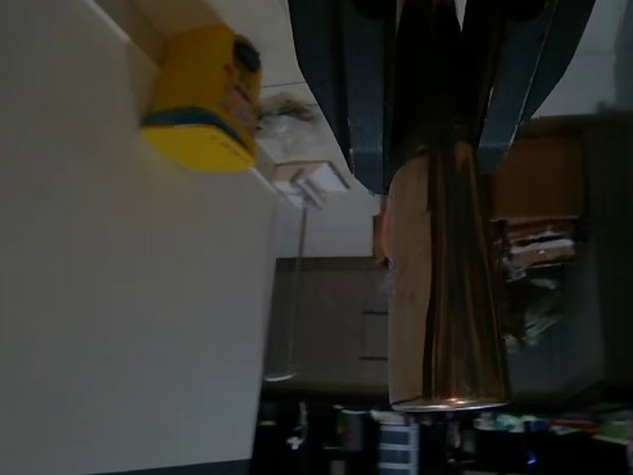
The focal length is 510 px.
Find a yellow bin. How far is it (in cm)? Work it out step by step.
Pixel: (202, 120)
Opposite edges: (156, 94), (258, 100)
Apparent size = √((258 − 156)² + (100 − 94)²) = 102 px
Real size ≈ 20.3 cm
Depth = focal length × real size / apparent size = 510 × 20.3 / 102 = 101.5 cm
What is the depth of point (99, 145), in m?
0.90
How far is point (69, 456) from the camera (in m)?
0.82
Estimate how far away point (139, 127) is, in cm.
99.2
